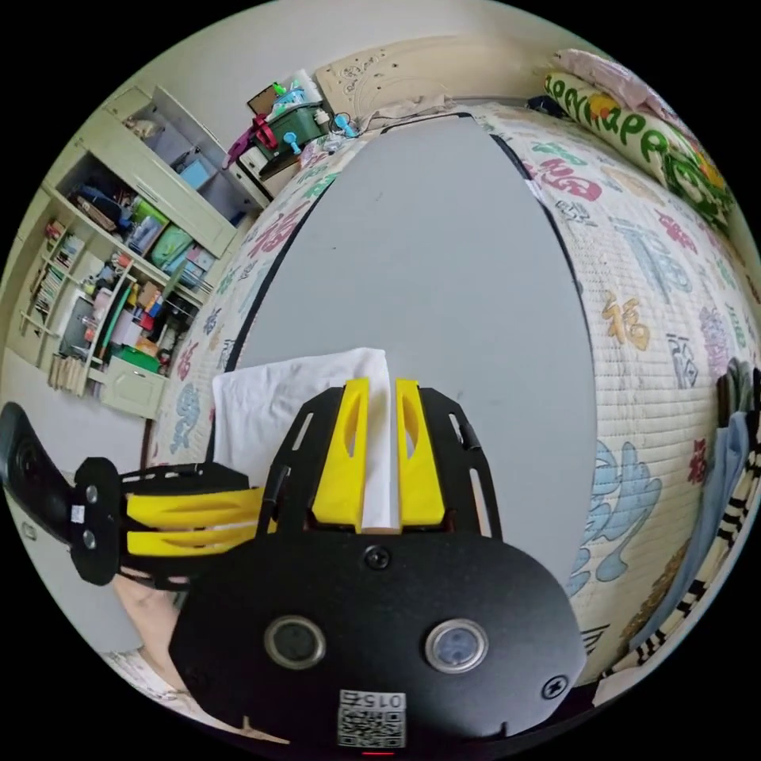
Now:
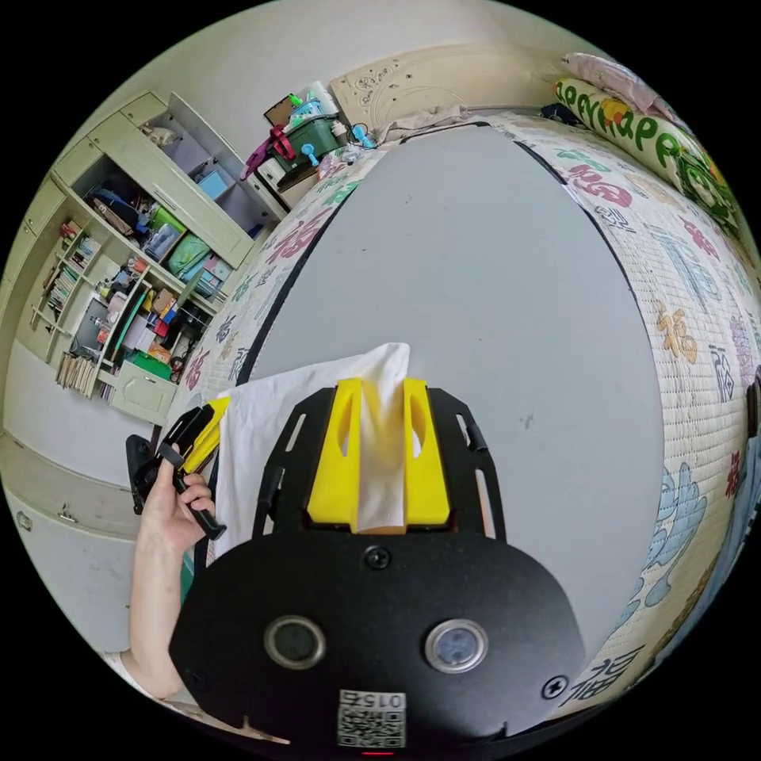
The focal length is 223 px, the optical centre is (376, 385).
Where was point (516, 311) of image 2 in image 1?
[457, 305]
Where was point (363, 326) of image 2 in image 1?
[331, 319]
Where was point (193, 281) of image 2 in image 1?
[176, 272]
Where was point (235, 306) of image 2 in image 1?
[220, 299]
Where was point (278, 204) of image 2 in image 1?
[260, 193]
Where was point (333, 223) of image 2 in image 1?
[310, 217]
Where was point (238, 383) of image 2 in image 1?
[226, 371]
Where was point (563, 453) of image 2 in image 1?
[488, 424]
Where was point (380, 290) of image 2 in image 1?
[346, 287]
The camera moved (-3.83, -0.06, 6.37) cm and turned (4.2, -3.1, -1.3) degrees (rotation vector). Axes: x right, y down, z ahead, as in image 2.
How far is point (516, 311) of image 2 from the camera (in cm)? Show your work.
Same point in image 1: (457, 305)
Lens distortion: too large to triangulate
Depth: about 24.3 cm
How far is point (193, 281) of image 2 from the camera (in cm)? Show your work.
Same point in image 1: (176, 272)
Lens distortion: too large to triangulate
Depth: about 188.9 cm
